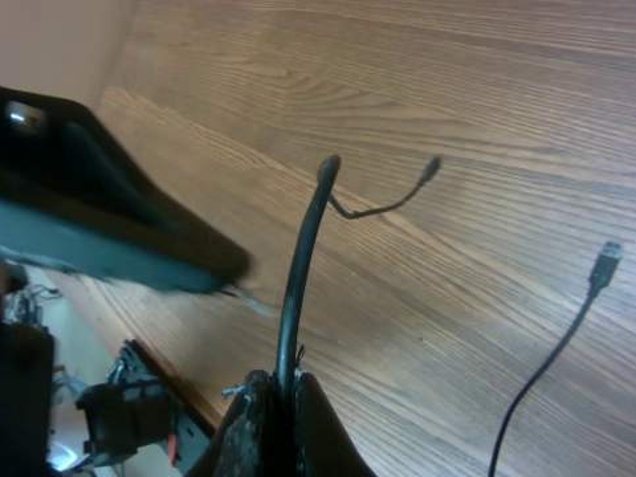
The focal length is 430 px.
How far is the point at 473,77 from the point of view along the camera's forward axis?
0.47 metres

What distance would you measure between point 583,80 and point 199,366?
573 mm

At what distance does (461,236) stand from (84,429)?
18.15 inches

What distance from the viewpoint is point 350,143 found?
1.771 ft

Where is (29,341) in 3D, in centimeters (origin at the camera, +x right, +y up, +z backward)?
(-8.6, -3.1, -12.2)

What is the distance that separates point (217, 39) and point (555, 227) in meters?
0.58

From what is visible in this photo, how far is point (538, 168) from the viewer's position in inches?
16.74

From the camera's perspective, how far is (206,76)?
70.7 centimetres

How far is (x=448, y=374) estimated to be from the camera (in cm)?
43.8

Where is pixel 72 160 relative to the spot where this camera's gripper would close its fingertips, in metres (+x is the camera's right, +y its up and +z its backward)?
(-0.051, 0.052, -0.001)

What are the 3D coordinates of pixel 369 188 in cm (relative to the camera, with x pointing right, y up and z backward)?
(6.0, 5.9, -51.6)

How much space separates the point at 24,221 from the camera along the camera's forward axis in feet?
0.19

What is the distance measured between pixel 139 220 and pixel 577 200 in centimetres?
42.1

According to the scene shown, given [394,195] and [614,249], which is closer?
[614,249]

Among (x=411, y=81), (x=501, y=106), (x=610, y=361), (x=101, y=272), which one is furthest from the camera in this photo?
(x=411, y=81)

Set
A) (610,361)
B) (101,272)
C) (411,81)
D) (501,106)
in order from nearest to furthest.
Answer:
(101,272), (610,361), (501,106), (411,81)

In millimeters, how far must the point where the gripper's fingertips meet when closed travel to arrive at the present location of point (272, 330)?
473

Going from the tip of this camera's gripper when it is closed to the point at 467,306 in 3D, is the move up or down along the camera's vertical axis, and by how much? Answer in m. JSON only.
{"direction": "down", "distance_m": 0.034}

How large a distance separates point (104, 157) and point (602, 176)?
0.43 meters

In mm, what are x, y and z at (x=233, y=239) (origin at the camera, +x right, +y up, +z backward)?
(-122, -1, -616)

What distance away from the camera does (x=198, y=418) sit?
0.58 meters

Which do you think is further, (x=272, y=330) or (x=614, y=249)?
(x=272, y=330)

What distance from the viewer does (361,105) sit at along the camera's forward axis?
54.1 cm

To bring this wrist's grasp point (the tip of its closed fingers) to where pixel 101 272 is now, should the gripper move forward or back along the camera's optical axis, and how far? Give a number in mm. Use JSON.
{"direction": "back", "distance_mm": 33}

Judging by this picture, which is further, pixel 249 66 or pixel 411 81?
pixel 249 66

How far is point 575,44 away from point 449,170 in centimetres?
16.3

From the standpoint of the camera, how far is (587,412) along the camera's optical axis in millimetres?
376
